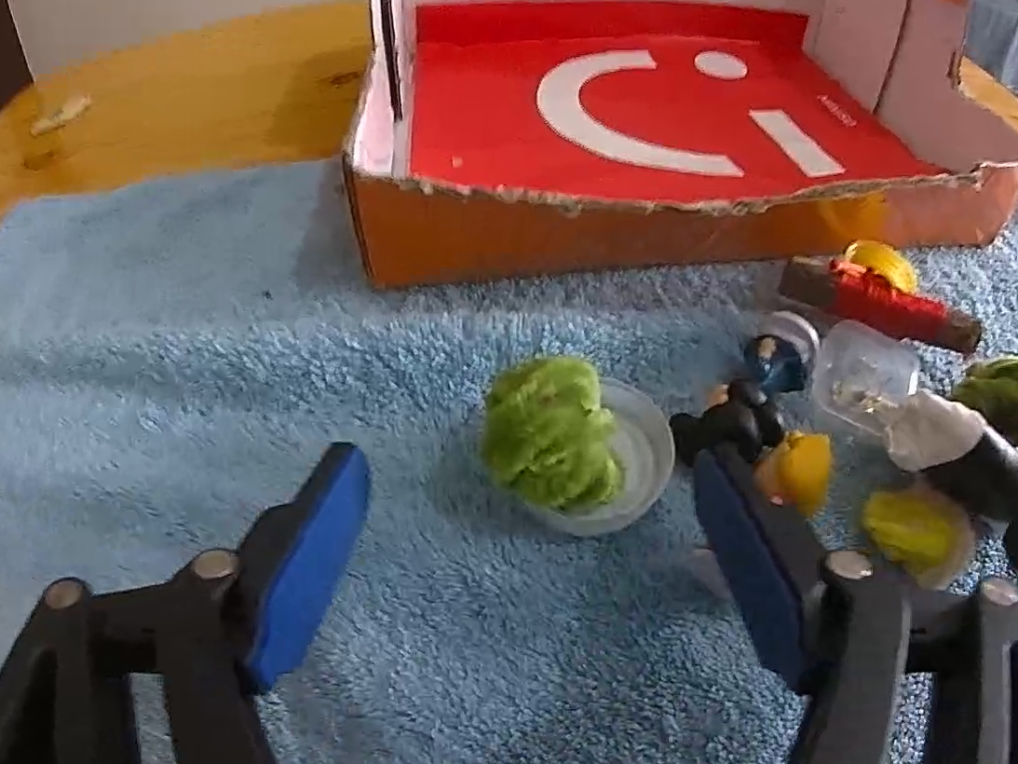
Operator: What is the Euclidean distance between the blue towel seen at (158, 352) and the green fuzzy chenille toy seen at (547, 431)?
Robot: 5 inches
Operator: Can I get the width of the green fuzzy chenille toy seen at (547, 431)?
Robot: 1 inch
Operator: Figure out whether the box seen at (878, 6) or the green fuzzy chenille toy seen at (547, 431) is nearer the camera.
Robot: the green fuzzy chenille toy
